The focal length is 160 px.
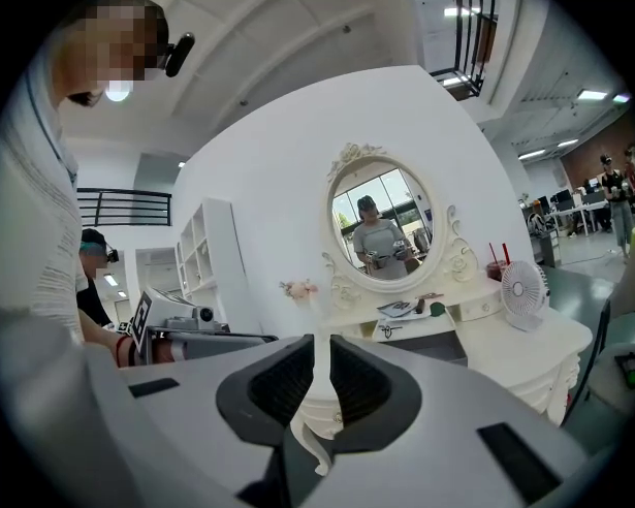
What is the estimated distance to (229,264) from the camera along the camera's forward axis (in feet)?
3.625

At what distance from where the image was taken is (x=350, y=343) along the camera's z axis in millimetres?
88

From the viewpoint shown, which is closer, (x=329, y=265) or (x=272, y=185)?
(x=329, y=265)

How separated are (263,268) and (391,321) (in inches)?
33.77

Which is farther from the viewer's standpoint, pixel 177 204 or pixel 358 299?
pixel 177 204

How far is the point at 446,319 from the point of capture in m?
0.361

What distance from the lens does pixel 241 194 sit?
1.172 m

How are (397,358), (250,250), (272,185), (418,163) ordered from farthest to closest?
1. (250,250)
2. (272,185)
3. (418,163)
4. (397,358)

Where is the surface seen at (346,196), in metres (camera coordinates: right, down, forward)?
(0.145, -0.289, 0.751)

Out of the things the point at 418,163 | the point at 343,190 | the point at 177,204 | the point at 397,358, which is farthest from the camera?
the point at 177,204

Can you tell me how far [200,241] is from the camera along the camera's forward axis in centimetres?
116.4

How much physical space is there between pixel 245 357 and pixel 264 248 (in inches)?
40.52

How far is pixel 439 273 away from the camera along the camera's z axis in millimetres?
529

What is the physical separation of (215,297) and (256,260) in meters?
0.517

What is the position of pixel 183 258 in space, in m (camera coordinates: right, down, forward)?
(-1.401, 0.038, 1.330)

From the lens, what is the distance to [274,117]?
0.972 meters

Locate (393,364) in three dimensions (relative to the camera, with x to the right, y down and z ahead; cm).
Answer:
(3.7, 5.3, 6.0)

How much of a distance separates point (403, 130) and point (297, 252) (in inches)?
32.47

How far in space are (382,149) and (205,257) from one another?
144.4 cm

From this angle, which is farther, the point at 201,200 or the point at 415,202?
the point at 201,200

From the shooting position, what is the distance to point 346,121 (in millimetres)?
687

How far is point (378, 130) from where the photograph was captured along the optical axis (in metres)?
0.605

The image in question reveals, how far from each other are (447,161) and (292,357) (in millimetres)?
823
